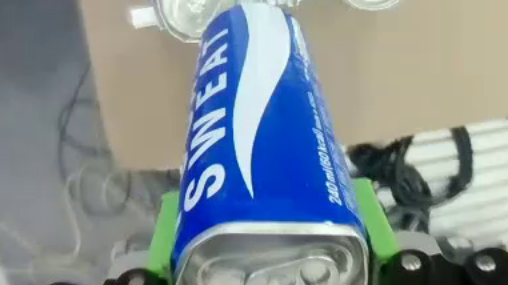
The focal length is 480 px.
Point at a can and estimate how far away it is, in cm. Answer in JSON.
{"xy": [271, 245], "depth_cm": 10.6}
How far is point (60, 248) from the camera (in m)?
1.511
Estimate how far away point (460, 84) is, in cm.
47.1
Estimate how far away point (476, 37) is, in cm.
45.9
